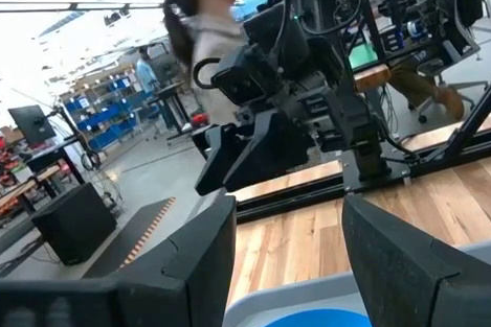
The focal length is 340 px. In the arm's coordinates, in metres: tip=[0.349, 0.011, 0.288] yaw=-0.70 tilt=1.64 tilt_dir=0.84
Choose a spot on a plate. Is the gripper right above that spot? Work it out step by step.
Plate: pixel (292, 323)
Where the gripper would land: below the picture
Gap right in the picture ≈ -0.085 m
Gap up in the picture ≈ 0.263 m
Picture right, in the arm's axes = (cos(yaw), sin(yaw)) = (cos(-0.70), sin(-0.70)) = (0.765, -0.644)
Picture up, in the arm's axes = (-sin(yaw), cos(yaw)) = (0.644, 0.765)
Move = gap right × picture right + gap up × picture up = -0.085 × (0.765, -0.644) + 0.263 × (0.644, 0.765) = (0.104, 0.256) m
Goal = tip + move = (0.349, 0.011) + (0.104, 0.256) = (0.453, 0.267) m
Length of the move = √(0.104² + 0.256²) = 0.276 m
Lined up (within 0.02 m)? 0.276 ≥ 0.02, so no
